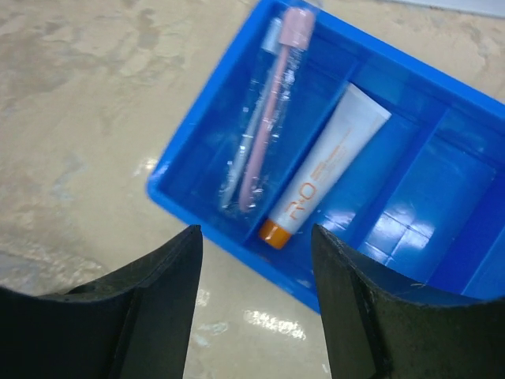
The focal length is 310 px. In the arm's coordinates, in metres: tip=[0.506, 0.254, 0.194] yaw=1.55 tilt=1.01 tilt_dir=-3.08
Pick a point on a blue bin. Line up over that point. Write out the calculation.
Blue bin: at (418, 203)
Going straight down, the gripper lands at: (278, 232)
Gap right in the image ≈ 0.133 m
Gap up in the image ≈ 0.027 m
Image right, in the arm's axes = (cos(yaw), sin(yaw)) = (cos(1.55), sin(1.55)) = (0.021, 1.000)
Image up, in the arm's axes = (-sin(yaw), cos(yaw)) = (-1.000, 0.021)
Move = gap right × image right + gap up × image up = 0.133 × (0.021, 1.000) + 0.027 × (-1.000, 0.021) = (-0.024, 0.134) m
Target = tip + move = (0.506, 0.254) + (-0.024, 0.134) = (0.482, 0.388) m
Distance to move = √((-0.024)² + 0.134²) = 0.136 m
Lined up before moving (within 0.02 m)? 0.136 ≥ 0.02, so no
